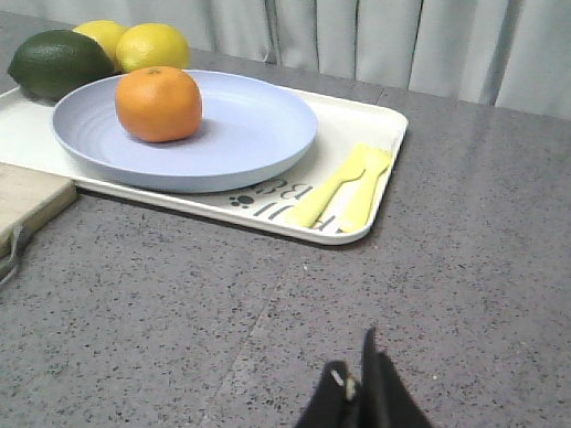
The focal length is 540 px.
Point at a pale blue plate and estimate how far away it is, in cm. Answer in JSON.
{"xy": [257, 131], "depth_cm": 54.5}
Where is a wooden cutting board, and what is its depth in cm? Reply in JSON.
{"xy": [32, 195], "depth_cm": 38.6}
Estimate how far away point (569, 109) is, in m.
0.67
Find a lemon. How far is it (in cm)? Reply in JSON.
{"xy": [147, 44], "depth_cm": 55.5}
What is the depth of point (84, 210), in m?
0.41
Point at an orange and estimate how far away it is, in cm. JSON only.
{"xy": [157, 98], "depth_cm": 45.4}
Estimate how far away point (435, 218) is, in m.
0.46
